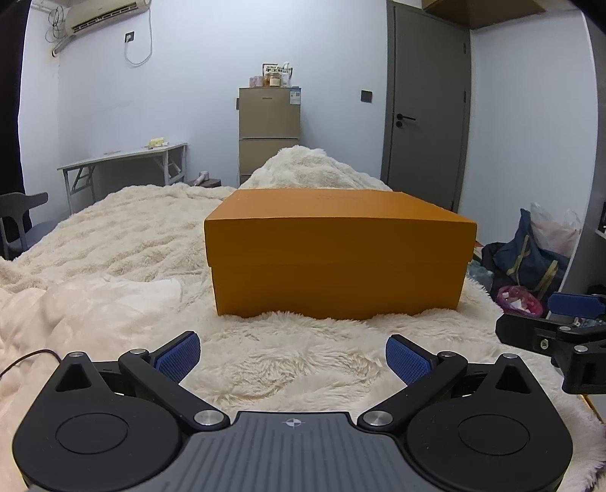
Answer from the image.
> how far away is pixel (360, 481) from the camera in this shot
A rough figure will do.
36 mm
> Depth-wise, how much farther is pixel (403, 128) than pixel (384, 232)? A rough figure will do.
1413 mm
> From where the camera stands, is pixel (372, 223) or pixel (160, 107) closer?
pixel (372, 223)
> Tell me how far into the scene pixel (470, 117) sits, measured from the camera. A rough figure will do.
1575 mm
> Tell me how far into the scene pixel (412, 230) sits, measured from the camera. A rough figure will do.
235 mm
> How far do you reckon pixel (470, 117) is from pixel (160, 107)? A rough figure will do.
2196 mm
